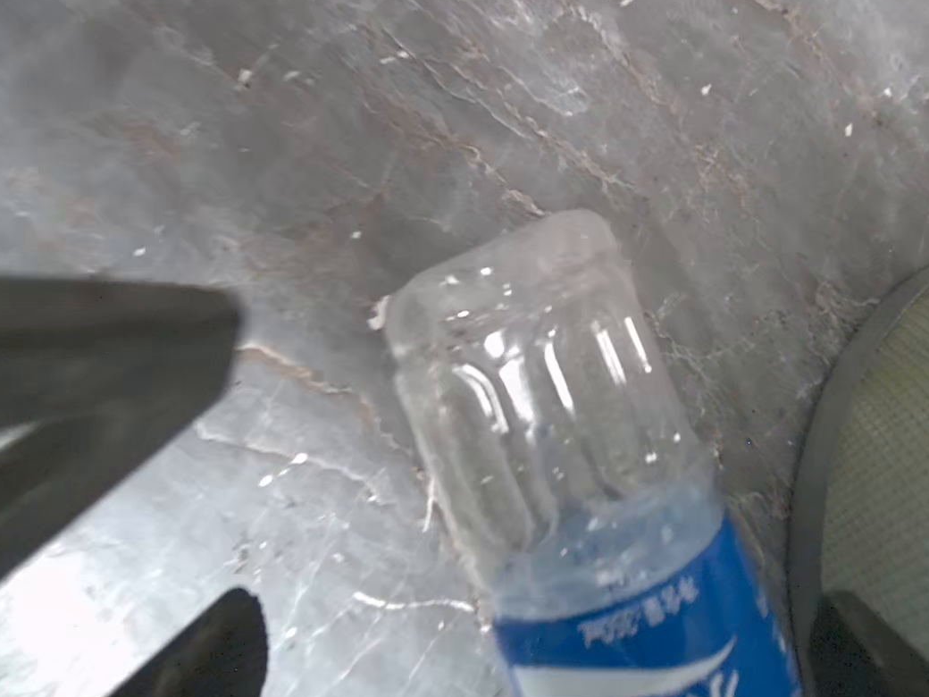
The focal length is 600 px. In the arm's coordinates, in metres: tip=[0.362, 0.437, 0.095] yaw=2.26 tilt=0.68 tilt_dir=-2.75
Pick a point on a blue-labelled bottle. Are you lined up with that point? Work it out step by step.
Blue-labelled bottle: pixel (595, 595)
Going straight down, the gripper lands at: (496, 556)
Error right in the picture ≈ 0.020 m
Error up in the picture ≈ -0.006 m
Picture right, in the arm's axes = (cos(yaw), sin(yaw)) = (cos(2.26), sin(2.26)) = (-0.636, 0.772)
Picture up, in the arm's axes = (-sin(yaw), cos(yaw)) = (-0.772, -0.636)
Move = error right × picture right + error up × picture up = 0.020 × (-0.636, 0.772) + (-0.006) × (-0.772, -0.636) = (-0.008, 0.019) m
Target = tip + move = (0.362, 0.437) + (-0.008, 0.019) = (0.354, 0.456) m
Distance to move = √((-0.008)² + 0.019²) = 0.021 m
Lined up (within 0.02 m)? 0.021 ≥ 0.02, so no
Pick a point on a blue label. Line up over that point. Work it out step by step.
Blue label: pixel (655, 684)
Going straight down, the gripper lands at: (496, 556)
Error right in the picture ≈ 0.030 m
Error up in the picture ≈ -0.021 m
Picture right, in the arm's axes = (cos(yaw), sin(yaw)) = (cos(2.26), sin(2.26)) = (-0.636, 0.772)
Picture up, in the arm's axes = (-sin(yaw), cos(yaw)) = (-0.772, -0.636)
Move = error right × picture right + error up × picture up = 0.030 × (-0.636, 0.772) + (-0.021) × (-0.772, -0.636) = (-0.003, 0.037) m
Target = tip + move = (0.362, 0.437) + (-0.003, 0.037) = (0.359, 0.474) m
Distance to move = √((-0.003)² + 0.037²) = 0.037 m
Lined up already (within 0.02 m)? 0.037 ≥ 0.02, so no
